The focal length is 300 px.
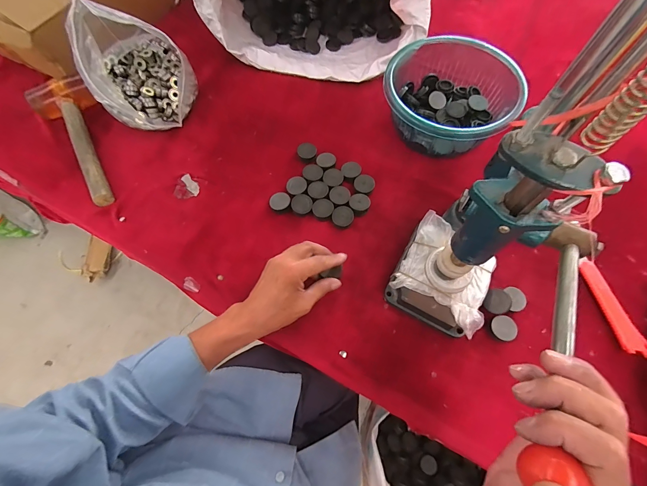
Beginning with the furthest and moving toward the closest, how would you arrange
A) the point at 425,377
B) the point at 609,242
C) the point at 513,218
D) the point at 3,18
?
the point at 3,18, the point at 609,242, the point at 425,377, the point at 513,218

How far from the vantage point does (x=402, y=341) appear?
0.404 meters

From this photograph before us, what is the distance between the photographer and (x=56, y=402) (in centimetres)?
29.9

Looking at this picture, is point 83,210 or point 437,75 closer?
point 83,210

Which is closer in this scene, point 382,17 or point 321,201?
point 321,201

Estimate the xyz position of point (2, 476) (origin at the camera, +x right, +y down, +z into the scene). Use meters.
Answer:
(-0.212, 0.154, 0.200)

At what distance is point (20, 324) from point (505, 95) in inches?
68.78

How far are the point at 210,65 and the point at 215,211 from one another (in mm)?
337

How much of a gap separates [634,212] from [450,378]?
39.8 cm

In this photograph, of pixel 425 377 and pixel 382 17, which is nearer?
pixel 425 377

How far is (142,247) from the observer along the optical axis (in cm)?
46.8

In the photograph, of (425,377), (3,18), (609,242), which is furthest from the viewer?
(3,18)

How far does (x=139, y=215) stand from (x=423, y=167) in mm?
475

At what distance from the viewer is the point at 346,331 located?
0.414 meters

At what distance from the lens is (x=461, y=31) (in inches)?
26.16

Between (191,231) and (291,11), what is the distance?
54.6 cm

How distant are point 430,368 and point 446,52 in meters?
0.528

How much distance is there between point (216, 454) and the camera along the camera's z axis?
392mm

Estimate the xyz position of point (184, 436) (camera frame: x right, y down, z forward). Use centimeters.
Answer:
(-18.2, 25.2, 39.5)

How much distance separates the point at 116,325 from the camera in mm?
1155

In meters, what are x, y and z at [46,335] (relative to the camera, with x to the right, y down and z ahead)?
(-1.046, 0.349, 1.143)

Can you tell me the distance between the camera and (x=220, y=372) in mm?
473

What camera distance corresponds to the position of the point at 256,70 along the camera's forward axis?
617 millimetres
